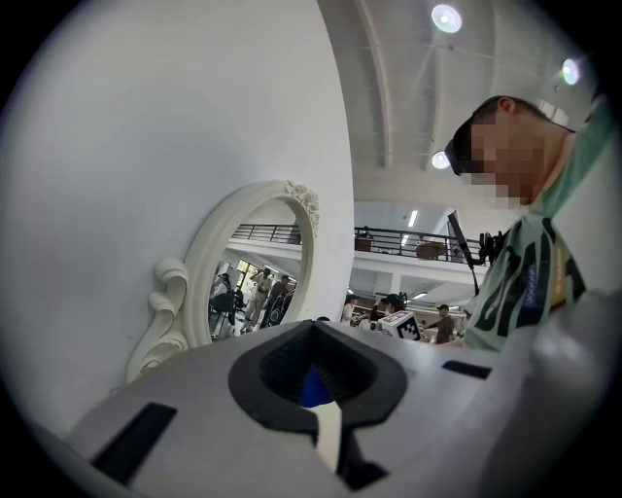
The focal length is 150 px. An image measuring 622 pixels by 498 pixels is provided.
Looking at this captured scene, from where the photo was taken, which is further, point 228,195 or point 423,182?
point 423,182

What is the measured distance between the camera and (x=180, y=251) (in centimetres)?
22.3

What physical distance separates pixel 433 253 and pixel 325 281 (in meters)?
4.61

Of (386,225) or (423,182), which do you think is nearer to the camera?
(423,182)

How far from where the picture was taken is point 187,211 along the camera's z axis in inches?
8.92

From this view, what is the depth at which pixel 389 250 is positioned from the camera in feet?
13.83

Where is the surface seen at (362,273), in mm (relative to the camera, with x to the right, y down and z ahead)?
(1511, 728, 4125)

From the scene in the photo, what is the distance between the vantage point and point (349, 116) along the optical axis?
11.948 feet

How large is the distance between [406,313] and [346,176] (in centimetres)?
132.7

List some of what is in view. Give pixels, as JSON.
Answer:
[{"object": "mirror", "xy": [258, 283]}]

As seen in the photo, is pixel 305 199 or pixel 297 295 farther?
pixel 297 295

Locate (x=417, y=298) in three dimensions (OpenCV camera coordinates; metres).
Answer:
(3.929, 1.825, 4.600)

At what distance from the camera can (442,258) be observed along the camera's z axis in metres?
3.66

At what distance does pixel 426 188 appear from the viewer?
4441 mm

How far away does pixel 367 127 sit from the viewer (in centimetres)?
380.0

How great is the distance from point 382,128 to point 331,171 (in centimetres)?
485.1

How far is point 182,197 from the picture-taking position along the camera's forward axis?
21.3cm

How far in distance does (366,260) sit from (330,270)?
10.246 feet
